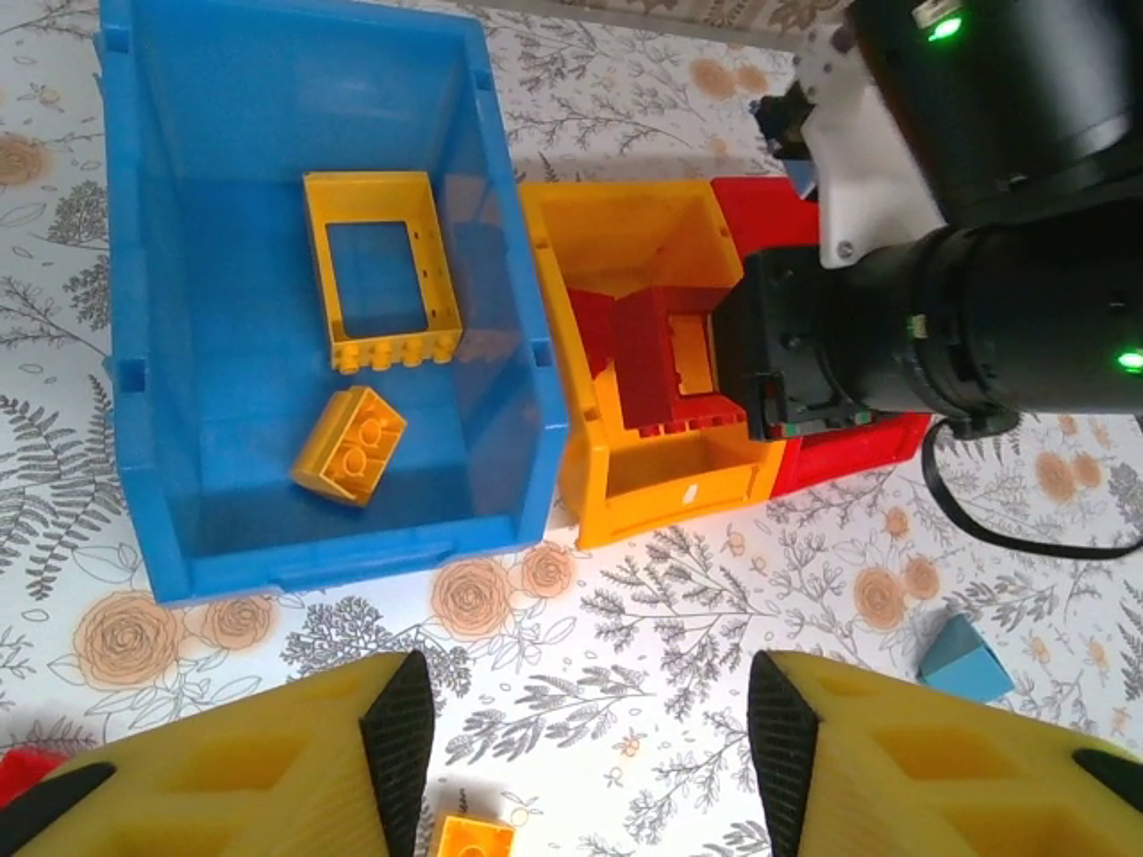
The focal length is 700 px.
The orange lego located at 350,445 would end up on which side, right or left, if the picture were turned through 360°?
=> left
To slide the blue bin located at 233,97 to the nearest side edge of the photo, which way should it move, right or left?
=> left
Moving the blue bin located at 233,97 away from the photo's centre by pulling: which side is the puller on, left or right?
=> left
